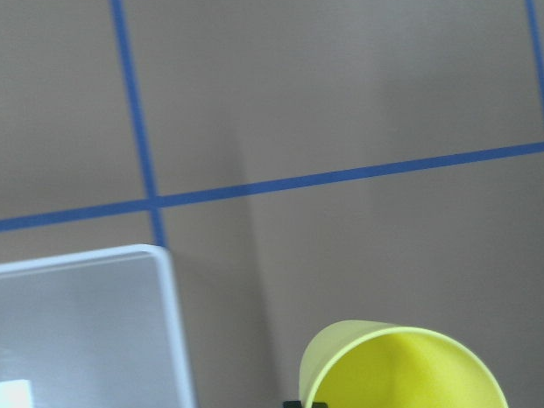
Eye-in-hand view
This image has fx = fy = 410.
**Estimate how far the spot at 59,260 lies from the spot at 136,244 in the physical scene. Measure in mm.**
Going straight from the spot at 136,244 to the spot at 59,260 covers 63 millimeters.

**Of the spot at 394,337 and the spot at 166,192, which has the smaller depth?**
The spot at 394,337 and the spot at 166,192 differ in depth, and the closer of them is the spot at 394,337.

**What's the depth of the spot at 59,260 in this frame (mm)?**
The depth of the spot at 59,260 is 340 millimeters.

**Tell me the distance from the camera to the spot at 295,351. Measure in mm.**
The range from the camera to the spot at 295,351 is 366 millimeters.

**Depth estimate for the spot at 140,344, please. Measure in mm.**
Relative to the camera, the spot at 140,344 sits at a depth of 347 millimeters.

